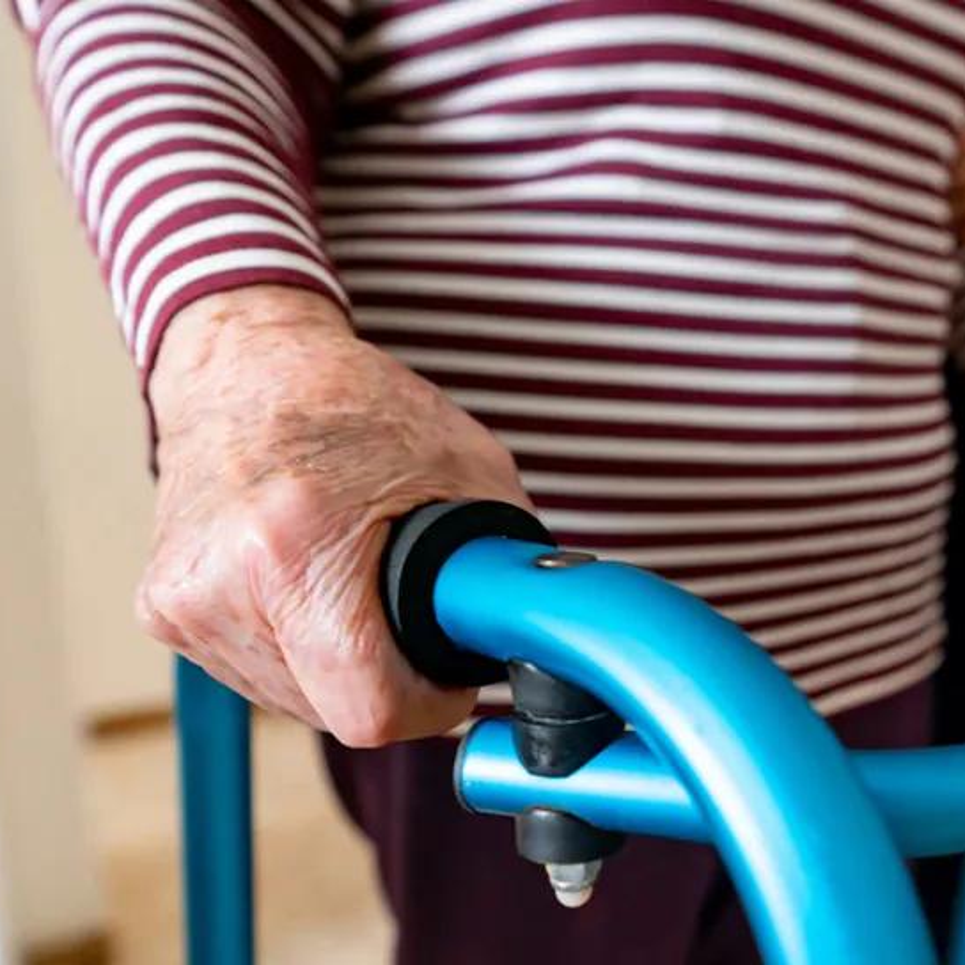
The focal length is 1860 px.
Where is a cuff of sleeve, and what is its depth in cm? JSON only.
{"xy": [217, 284], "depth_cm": 66.6}
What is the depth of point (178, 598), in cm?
59.5
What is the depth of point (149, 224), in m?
0.68
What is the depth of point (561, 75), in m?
0.84
